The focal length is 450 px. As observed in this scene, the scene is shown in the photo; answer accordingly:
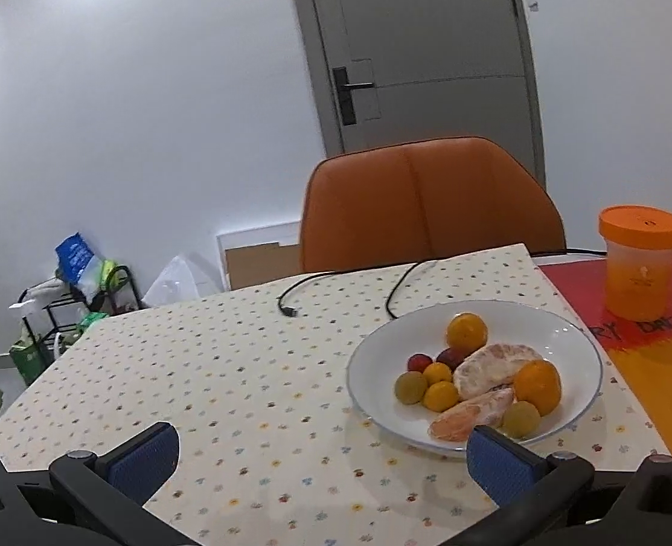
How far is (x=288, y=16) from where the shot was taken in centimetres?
157.6

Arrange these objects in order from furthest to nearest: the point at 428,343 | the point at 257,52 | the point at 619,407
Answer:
the point at 257,52
the point at 428,343
the point at 619,407

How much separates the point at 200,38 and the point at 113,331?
145.9 centimetres

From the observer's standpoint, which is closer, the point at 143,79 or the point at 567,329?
the point at 567,329

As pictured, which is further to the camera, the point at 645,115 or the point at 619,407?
the point at 645,115

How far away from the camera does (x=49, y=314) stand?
6.764ft

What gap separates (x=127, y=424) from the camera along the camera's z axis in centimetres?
40.0

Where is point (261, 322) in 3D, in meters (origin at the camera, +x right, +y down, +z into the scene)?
(-0.093, 0.061, 0.562)

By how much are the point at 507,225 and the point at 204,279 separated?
1391 mm

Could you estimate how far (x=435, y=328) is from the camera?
424mm

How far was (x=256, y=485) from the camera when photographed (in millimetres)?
304

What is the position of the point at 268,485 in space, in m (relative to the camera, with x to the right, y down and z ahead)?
(-0.049, 0.154, 0.302)

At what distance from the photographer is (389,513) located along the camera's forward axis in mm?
262

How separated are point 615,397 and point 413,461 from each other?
0.575 feet

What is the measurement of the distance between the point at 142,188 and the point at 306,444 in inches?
71.02

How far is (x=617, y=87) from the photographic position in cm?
101.1

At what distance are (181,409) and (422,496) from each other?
257 millimetres

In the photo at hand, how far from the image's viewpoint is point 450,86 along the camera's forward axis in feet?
5.375

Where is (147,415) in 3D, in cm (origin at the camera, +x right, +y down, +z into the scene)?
(-19.0, 14.0, 41.1)

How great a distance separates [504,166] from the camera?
2.515 feet

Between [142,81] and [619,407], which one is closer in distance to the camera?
[619,407]

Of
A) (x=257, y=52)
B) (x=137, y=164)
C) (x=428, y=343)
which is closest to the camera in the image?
(x=428, y=343)

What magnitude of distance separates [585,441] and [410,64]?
1639 millimetres
